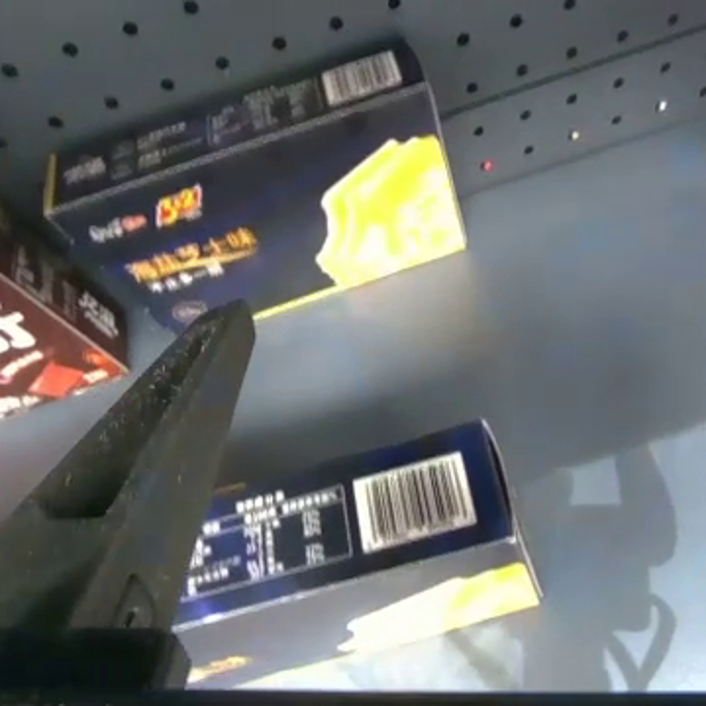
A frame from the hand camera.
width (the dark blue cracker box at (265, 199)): 10.5 centimeters.
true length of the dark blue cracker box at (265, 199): 16.1 centimeters.
